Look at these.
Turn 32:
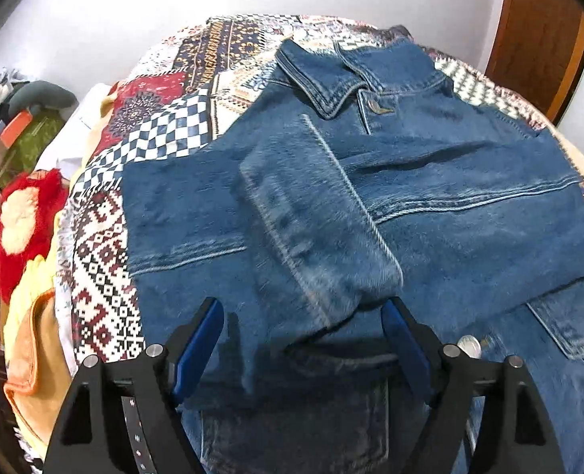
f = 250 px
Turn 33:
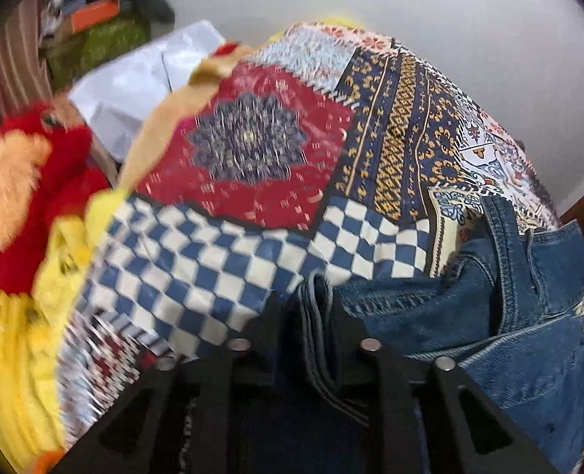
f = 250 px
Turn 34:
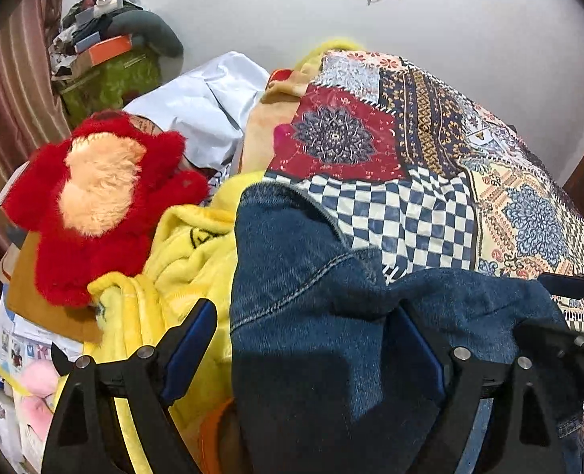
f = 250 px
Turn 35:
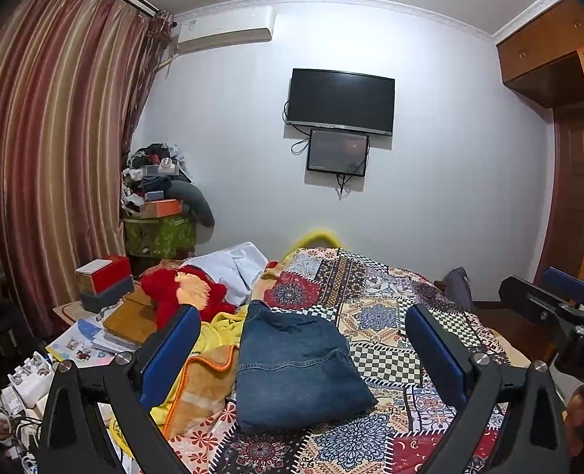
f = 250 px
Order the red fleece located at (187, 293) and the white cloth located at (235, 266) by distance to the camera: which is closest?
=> the red fleece
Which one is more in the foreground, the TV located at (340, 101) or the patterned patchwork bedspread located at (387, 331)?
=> the patterned patchwork bedspread
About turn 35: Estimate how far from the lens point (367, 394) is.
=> approx. 33.4 centimeters
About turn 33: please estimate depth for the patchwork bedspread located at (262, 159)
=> approx. 22.2 centimeters
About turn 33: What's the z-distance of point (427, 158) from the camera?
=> approx. 24.8 centimeters
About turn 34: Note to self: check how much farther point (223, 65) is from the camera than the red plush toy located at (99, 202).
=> approx. 33.7 centimeters
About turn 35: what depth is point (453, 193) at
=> approx. 156.7 centimeters
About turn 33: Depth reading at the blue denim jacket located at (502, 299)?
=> approx. 10.9 centimeters
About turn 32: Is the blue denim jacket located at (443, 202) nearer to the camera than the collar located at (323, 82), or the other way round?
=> the blue denim jacket
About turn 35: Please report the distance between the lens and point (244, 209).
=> approx. 186.9 centimeters
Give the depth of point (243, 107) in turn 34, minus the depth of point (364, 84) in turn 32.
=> 30.8 centimeters
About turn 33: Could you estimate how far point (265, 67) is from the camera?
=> approx. 24.0 centimeters
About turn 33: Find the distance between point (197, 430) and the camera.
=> approx. 4.3 centimeters
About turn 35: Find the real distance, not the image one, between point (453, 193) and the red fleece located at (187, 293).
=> approx. 186.0 centimeters
